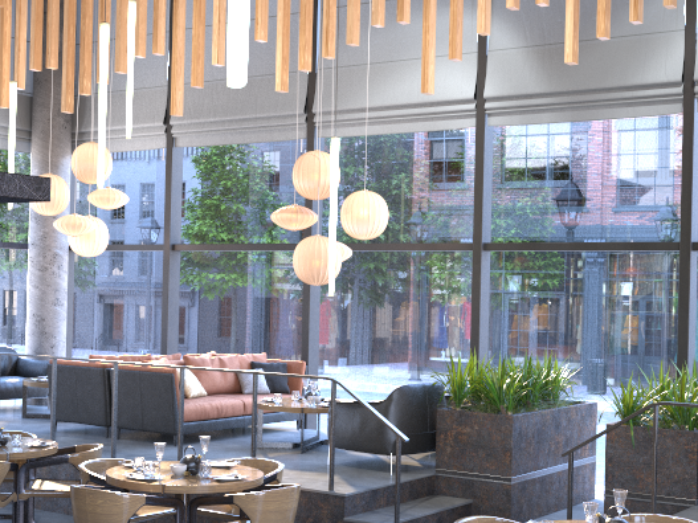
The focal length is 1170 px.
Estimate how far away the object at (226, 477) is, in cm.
790.8
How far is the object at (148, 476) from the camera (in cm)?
786.7
